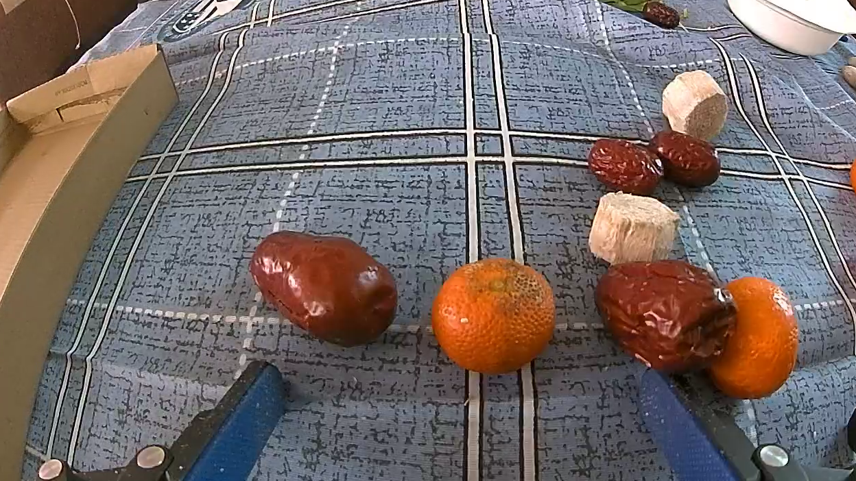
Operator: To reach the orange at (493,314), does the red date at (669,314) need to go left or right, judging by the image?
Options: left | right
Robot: left
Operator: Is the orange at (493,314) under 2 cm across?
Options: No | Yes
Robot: No
